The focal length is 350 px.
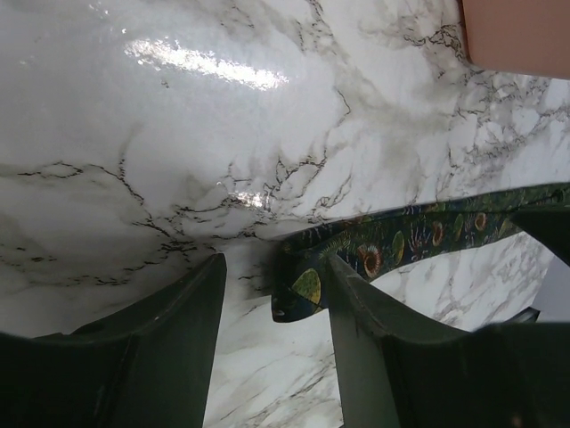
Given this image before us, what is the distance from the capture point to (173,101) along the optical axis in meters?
0.117

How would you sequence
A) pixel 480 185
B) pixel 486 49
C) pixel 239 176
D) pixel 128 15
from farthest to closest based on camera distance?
pixel 480 185 → pixel 486 49 → pixel 239 176 → pixel 128 15

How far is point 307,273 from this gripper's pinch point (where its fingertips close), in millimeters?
22

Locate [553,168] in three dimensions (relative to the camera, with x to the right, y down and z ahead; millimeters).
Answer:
(352, -66, 456)

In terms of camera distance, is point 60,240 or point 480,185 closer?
point 60,240

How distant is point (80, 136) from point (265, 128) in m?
0.069

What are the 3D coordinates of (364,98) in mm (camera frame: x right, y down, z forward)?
(39, -61, 177)

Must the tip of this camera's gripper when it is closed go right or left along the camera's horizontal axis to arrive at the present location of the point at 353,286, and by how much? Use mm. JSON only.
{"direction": "right", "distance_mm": 26}

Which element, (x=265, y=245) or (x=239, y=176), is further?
(x=265, y=245)

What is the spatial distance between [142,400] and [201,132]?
9.0 centimetres

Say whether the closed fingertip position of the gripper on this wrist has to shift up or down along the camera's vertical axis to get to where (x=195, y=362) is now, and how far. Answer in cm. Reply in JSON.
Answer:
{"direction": "down", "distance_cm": 2.4}

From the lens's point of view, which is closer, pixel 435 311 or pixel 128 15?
pixel 128 15

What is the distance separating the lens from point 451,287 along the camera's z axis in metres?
0.360

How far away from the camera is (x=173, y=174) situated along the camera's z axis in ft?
0.415

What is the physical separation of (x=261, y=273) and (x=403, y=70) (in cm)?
13.3

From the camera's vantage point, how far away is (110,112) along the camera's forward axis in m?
0.107

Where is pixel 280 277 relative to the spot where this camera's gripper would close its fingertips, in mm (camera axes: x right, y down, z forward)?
(3, 9, 12)

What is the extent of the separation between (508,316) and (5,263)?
27.88 inches

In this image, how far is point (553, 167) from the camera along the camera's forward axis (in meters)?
0.454

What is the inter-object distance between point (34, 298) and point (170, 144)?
0.219 ft

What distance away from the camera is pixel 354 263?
193mm

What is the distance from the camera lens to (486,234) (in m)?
0.335

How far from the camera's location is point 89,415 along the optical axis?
0.055 m

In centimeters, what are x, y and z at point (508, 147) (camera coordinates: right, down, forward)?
(21.0, -6.7, 32.8)

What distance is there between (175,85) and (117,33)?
0.071 ft

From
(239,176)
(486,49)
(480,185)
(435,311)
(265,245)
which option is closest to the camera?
(239,176)

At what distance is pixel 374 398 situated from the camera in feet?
0.223
